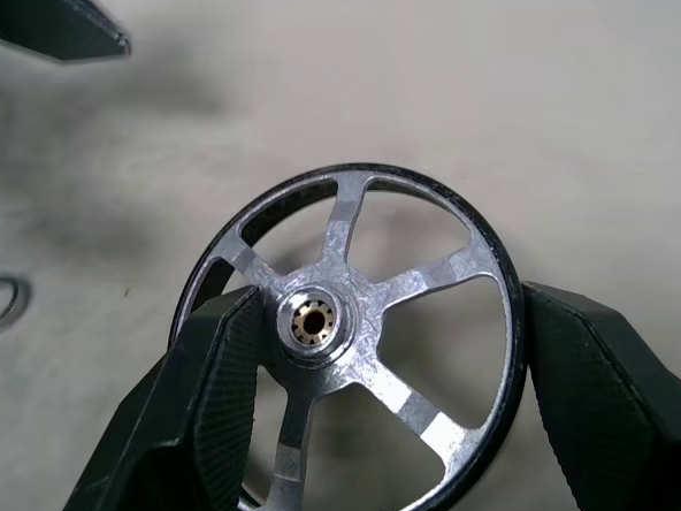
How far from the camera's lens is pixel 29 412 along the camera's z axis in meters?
0.118

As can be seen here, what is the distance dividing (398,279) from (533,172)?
70 mm

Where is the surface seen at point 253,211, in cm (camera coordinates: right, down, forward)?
(-2.1, -1.0, 10.7)

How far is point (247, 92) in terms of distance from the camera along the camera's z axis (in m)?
0.171

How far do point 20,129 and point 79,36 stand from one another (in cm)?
6.0

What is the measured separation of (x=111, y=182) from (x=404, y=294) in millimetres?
120

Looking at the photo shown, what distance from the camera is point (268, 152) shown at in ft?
0.509

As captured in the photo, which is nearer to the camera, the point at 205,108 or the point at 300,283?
the point at 300,283

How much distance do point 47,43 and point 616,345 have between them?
0.579 ft

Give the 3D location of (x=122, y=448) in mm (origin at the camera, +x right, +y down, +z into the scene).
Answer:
(-28, 25, 58)

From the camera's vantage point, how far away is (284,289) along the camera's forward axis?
3.92 inches

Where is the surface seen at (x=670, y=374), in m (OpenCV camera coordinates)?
(0.047, 0.017, 0.066)

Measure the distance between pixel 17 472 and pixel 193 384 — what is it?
3.23 inches

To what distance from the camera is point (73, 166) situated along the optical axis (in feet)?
0.543

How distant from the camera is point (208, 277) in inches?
4.32

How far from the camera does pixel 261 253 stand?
13.7cm

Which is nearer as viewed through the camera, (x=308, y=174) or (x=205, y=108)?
(x=308, y=174)

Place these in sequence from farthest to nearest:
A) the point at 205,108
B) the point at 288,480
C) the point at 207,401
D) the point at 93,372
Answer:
1. the point at 205,108
2. the point at 93,372
3. the point at 288,480
4. the point at 207,401

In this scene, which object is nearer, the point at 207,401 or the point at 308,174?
the point at 207,401

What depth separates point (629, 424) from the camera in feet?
0.201

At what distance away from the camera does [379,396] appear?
0.287ft

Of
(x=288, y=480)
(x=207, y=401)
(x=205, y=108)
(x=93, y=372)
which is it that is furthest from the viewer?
(x=205, y=108)

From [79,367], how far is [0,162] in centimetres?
9.9
